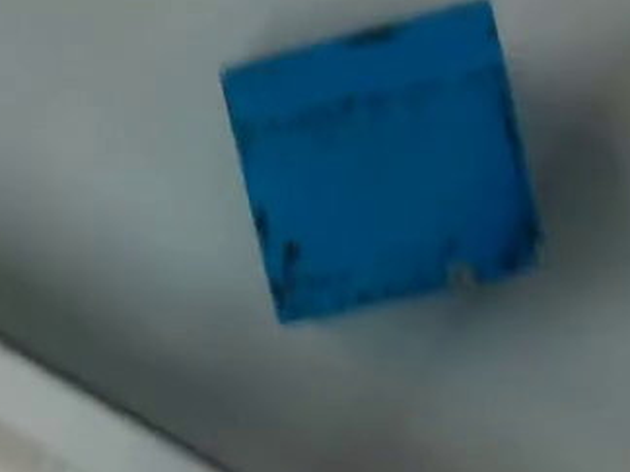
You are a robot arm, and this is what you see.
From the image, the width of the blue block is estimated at 5.1 cm.
